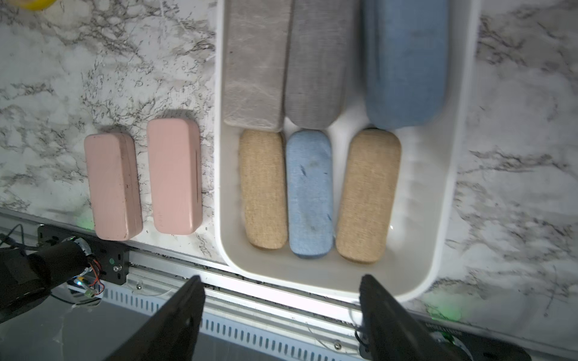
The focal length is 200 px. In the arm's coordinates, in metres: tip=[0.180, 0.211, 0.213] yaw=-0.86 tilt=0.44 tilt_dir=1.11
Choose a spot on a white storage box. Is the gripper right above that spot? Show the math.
White storage box: pixel (406, 268)
Going straight down, the gripper lands at: (307, 210)
Gap right in the image: about 0.119 m
Gap up in the image: about -0.059 m
Image right, in the arm's axes = (cos(yaw), sin(yaw)) = (cos(-0.86), sin(-0.86)) = (0.652, -0.758)
Image up, in the arm's axes = (-sin(yaw), cos(yaw)) = (0.758, 0.652)
Move = gap right * image right + gap up * image up = 0.119 * (0.652, -0.758) + (-0.059) * (0.758, 0.652) = (0.033, -0.129) m
Target = tip + move = (0.180, 0.211) + (0.033, -0.129) = (0.213, 0.082) m
Length of the move = sqrt(0.033^2 + (-0.129)^2) = 0.133 m
Lined up (within 0.02 m)? 0.133 >= 0.02, so no
